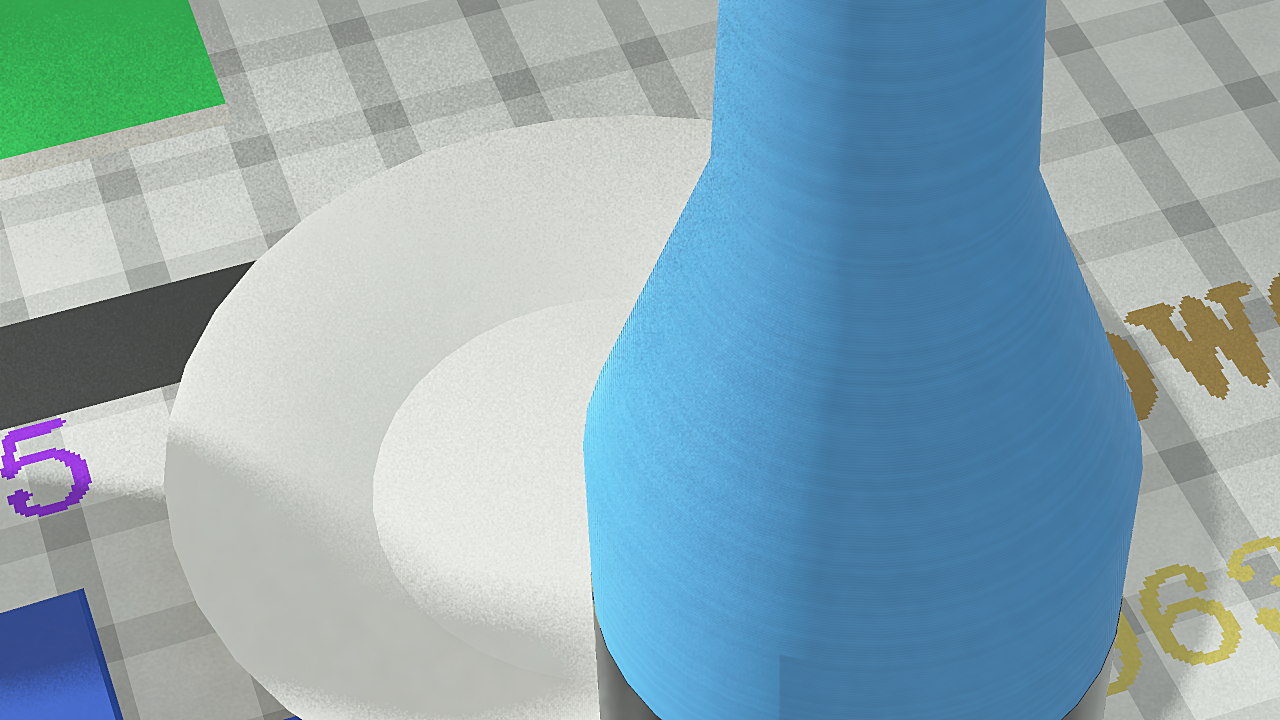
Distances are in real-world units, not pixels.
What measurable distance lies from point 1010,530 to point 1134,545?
0.633 ft

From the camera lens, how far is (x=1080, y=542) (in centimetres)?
28.9

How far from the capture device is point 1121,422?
0.29m

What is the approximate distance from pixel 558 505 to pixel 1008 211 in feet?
0.71

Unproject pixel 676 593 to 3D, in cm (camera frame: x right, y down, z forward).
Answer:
(0.4, 2.4, 29.0)

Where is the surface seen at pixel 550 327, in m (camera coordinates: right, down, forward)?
(-0.016, -0.006, 0.500)

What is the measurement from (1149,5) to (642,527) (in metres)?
0.30

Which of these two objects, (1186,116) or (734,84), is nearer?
(734,84)

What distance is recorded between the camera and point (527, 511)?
18.58 inches

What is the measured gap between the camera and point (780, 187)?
0.26 m

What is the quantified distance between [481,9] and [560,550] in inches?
5.55

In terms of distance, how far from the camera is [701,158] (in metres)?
0.51

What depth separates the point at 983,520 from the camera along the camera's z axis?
28.0 centimetres

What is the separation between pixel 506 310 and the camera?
1.645ft

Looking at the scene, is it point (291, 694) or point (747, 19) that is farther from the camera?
point (291, 694)

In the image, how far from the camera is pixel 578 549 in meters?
0.47

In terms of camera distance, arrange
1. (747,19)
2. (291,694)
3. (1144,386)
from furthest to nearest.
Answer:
(1144,386), (291,694), (747,19)

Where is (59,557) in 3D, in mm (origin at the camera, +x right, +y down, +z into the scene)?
(-97, 33, 473)

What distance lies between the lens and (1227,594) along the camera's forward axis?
0.46m

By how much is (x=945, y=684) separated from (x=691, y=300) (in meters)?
0.05

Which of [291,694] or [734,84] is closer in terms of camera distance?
[734,84]

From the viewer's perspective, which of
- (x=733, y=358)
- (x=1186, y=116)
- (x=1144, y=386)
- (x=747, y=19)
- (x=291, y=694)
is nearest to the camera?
(x=747, y=19)

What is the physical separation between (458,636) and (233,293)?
0.08 meters
